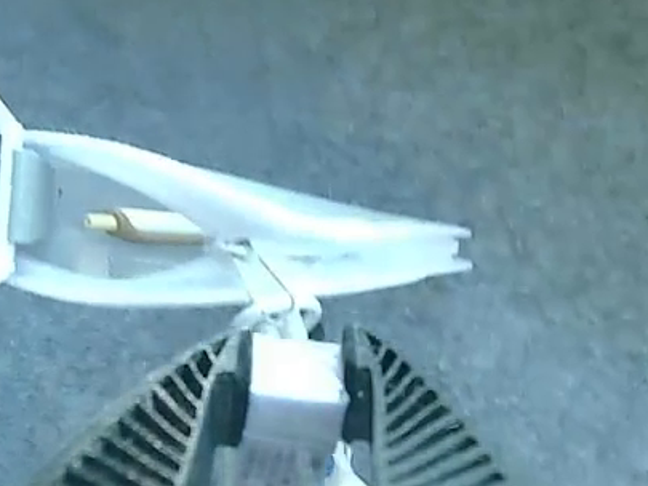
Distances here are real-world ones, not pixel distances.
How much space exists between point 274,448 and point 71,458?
40 millimetres

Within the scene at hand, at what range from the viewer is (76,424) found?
360 mm

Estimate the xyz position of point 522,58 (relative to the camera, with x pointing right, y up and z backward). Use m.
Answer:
(0.117, 0.109, -0.421)

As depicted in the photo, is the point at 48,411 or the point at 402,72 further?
the point at 402,72

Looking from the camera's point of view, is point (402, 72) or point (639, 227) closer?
point (639, 227)

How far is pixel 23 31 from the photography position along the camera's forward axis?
494 millimetres

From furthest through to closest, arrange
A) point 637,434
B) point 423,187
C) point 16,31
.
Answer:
point 16,31, point 423,187, point 637,434

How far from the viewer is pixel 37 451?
1.172ft

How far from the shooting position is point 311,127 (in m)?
0.422

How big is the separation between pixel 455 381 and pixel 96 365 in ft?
0.593

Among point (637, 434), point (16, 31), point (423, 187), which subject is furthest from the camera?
point (16, 31)

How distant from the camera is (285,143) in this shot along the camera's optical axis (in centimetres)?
41.9

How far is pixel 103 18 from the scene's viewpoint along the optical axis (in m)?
0.488

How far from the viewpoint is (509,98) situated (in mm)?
411

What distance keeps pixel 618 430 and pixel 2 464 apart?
0.291 metres

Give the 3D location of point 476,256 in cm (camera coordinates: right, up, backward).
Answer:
(7.8, -0.7, -37.2)

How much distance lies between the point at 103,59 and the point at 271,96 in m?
0.122

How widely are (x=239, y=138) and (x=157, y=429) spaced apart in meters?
0.336

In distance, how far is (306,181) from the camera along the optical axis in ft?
1.331

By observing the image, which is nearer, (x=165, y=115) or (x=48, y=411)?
(x=48, y=411)

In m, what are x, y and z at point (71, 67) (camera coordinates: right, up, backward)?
(-0.167, 0.116, -0.472)

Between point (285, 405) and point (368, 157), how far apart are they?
29.7 cm

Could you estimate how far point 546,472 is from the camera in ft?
1.070
